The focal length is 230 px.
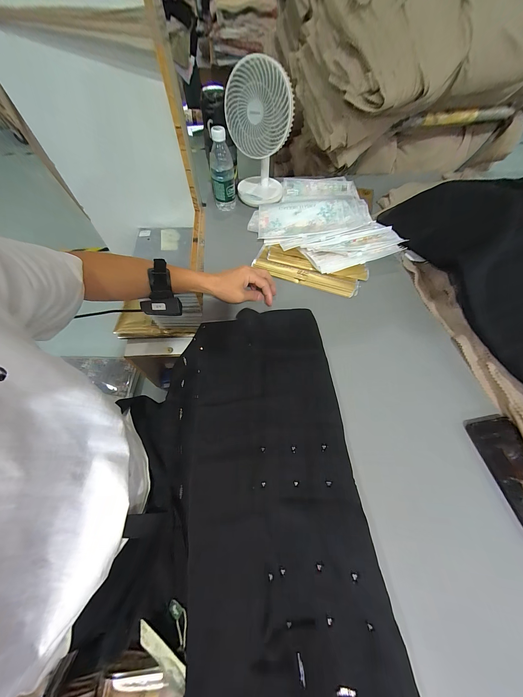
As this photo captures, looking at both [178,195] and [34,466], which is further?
[178,195]

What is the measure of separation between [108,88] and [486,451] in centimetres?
107.6

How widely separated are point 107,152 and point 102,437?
84.3cm

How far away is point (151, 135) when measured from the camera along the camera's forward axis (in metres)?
0.564

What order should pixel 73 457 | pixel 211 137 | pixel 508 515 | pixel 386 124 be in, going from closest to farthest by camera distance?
pixel 73 457 → pixel 508 515 → pixel 211 137 → pixel 386 124

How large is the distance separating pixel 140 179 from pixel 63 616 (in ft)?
3.141

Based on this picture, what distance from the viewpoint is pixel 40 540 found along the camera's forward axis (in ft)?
0.804

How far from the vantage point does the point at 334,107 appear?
24.24 inches

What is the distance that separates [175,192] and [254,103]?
309mm

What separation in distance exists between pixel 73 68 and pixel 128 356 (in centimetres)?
75.9

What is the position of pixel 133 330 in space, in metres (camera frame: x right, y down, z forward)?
(-0.474, -0.066, 0.835)

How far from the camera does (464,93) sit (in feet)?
1.802

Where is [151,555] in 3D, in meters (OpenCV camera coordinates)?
(-0.163, 0.307, 0.334)

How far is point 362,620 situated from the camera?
264 millimetres

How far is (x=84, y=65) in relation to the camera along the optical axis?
1.740 feet

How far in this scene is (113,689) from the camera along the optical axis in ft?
1.852

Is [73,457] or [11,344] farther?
[73,457]

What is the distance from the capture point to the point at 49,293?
0.895ft

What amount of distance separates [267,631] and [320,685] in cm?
6.8

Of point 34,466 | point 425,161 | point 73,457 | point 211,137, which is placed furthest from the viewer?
point 425,161

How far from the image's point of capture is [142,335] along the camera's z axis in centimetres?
85.2

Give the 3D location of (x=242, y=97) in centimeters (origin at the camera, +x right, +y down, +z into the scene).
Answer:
(-4.2, -54.5, 49.0)

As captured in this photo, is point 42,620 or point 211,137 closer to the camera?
point 42,620
